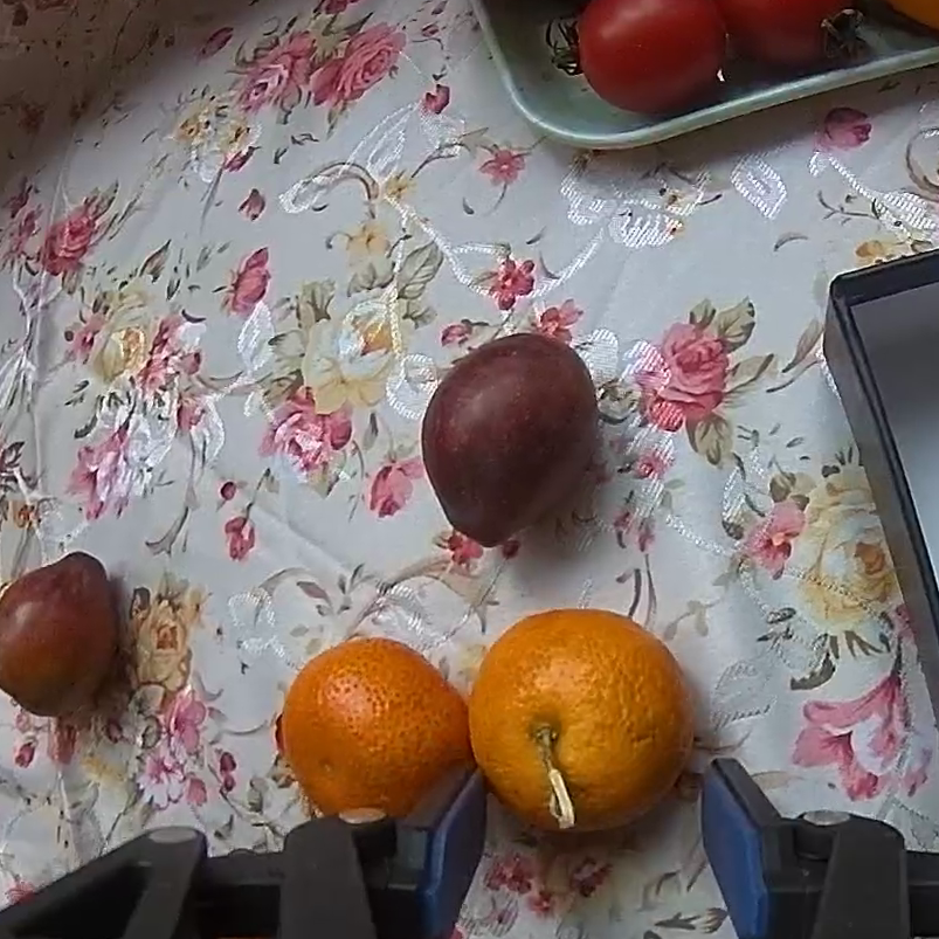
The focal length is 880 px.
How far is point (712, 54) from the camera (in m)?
0.168
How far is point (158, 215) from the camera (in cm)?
21.4
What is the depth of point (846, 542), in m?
0.171
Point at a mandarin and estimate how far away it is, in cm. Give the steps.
Pixel: (578, 699)
Opposite edges: (470, 726), (691, 713)
Size in pixels = √((691 - 470)² + (726 - 713)²) = 221 px
True size ≈ 4.0 cm
Distance from the camera = focal length × true size / size in pixels = 880 × 4.0 / 221 = 15.9 cm
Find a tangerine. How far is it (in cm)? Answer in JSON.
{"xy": [371, 726], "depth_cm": 15.3}
